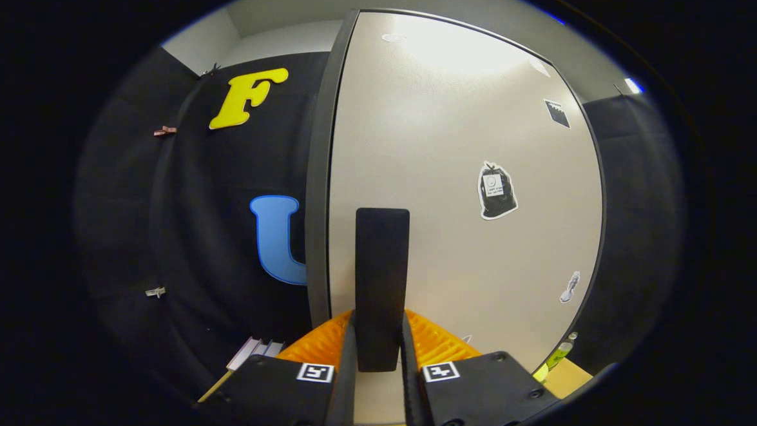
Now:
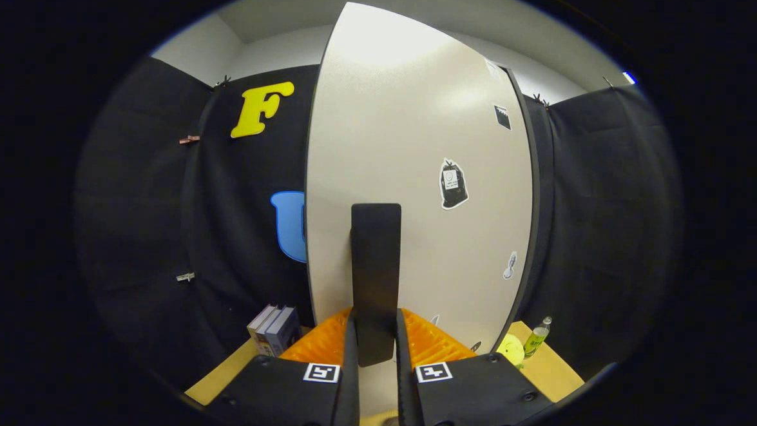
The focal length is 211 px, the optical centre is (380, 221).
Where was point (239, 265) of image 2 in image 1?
[215, 282]
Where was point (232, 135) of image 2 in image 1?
[211, 125]
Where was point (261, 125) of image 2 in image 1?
[246, 115]
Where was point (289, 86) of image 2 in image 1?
[283, 72]
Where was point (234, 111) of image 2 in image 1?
[217, 99]
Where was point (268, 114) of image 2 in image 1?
[255, 102]
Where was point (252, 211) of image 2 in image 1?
[228, 218]
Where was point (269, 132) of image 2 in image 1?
[253, 122]
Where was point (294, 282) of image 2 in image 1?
[279, 304]
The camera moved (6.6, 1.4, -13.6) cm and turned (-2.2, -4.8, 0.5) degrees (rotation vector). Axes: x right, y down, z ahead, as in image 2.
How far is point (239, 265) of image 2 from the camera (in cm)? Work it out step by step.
Match in image 1: (215, 282)
Lens distortion: too large to triangulate
Depth ≈ 71.5 cm
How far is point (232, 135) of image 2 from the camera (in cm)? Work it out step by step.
Match in image 1: (211, 125)
Lens distortion: too large to triangulate
Depth ≈ 69.1 cm
